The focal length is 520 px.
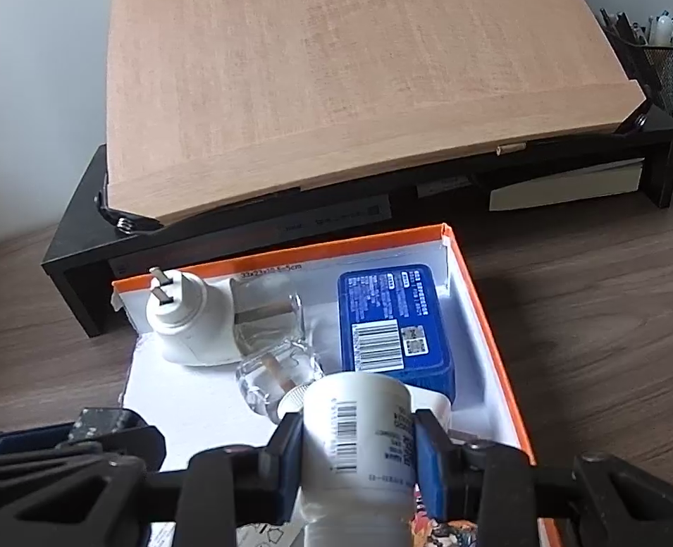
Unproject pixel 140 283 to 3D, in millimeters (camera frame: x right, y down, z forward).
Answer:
(-130, 5, 332)

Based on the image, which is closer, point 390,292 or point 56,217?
point 390,292

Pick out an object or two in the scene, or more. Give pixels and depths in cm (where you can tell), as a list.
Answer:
- box (476,316): 26.2 cm
- white tube (356,439): 11.9 cm
- mesh pen holder (658,65)

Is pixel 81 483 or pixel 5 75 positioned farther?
pixel 5 75

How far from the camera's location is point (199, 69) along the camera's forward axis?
1.160 ft

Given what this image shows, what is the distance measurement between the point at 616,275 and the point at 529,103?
0.437 ft

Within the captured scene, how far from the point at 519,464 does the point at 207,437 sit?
234mm

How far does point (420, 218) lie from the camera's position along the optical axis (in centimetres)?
41.3

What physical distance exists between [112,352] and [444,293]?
0.775 feet

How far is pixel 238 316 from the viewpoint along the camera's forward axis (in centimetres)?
31.2

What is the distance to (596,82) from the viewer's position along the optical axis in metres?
0.335

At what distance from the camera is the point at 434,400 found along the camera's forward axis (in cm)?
23.2

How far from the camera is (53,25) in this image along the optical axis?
41.3 cm

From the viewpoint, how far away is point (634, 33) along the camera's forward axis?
16.54 inches

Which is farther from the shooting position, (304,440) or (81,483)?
(304,440)

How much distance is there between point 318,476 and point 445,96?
0.940 feet

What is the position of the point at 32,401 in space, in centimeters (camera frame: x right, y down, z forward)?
(-22.4, 9.1, 33.2)

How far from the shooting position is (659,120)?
1.102ft
